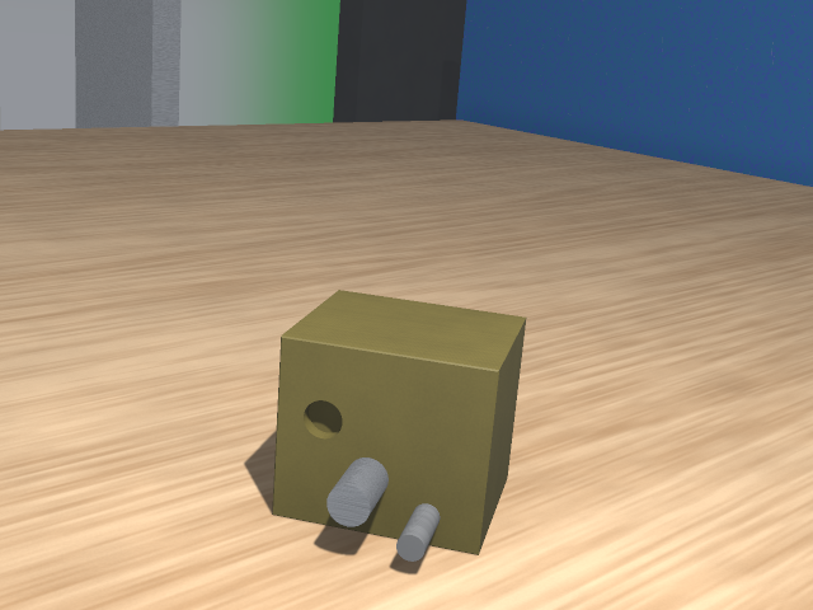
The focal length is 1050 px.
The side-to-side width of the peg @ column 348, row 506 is 1.4cm.
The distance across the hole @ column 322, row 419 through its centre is 1.4cm.
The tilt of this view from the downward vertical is 74°.
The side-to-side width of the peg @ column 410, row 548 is 0.9cm.
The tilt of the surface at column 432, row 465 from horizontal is 90°.
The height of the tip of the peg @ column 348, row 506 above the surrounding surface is 2.2cm.
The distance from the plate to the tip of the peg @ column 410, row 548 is 2.2cm.
